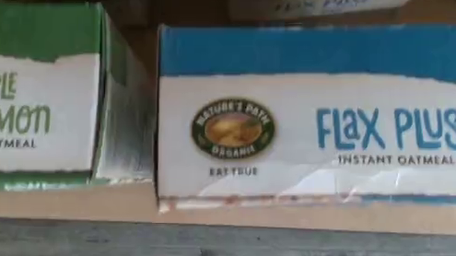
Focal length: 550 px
How far should the jaws open to grab the round green logo at (x=232, y=128) in mm? Reply in plain English.
Answer: To grasp the round green logo at (x=232, y=128), the gripper must open about 29 mm.
